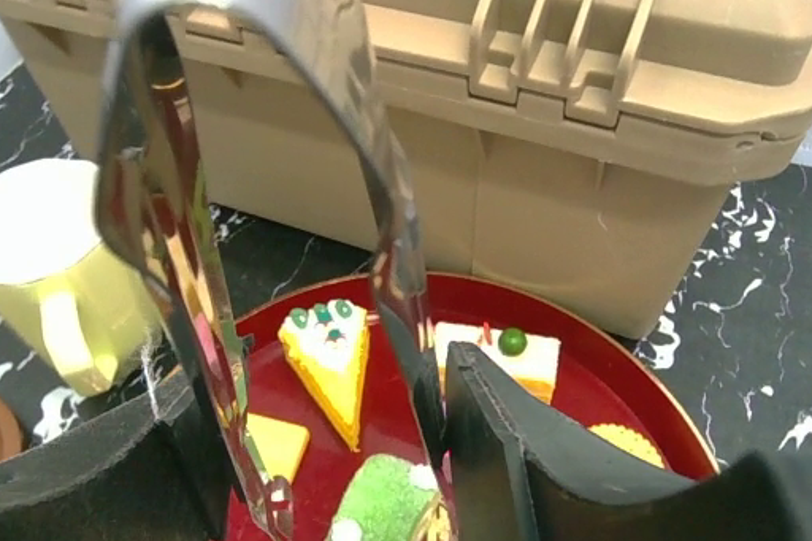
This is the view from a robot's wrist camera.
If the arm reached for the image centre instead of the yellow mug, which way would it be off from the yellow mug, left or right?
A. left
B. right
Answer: B. right
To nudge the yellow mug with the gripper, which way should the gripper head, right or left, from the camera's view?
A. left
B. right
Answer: A. left
